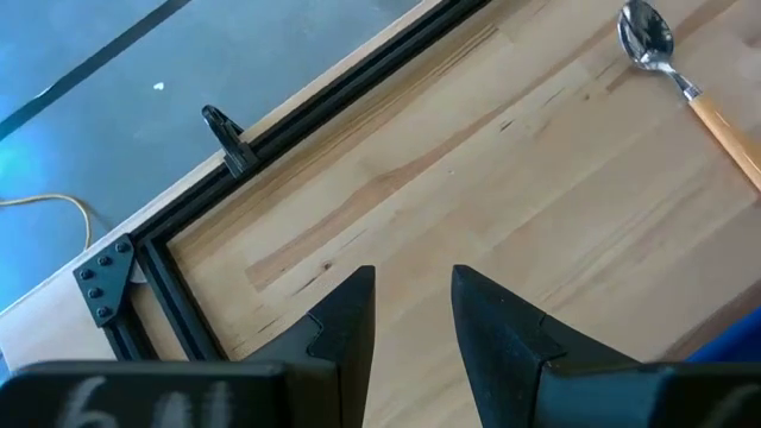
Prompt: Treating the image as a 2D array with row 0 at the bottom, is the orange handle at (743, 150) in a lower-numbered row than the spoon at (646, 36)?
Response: yes

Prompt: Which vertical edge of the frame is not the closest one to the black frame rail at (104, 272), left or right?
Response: right

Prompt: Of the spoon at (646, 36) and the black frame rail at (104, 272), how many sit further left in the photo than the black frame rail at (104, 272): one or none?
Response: none

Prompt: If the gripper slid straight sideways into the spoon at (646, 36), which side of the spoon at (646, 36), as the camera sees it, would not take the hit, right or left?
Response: right

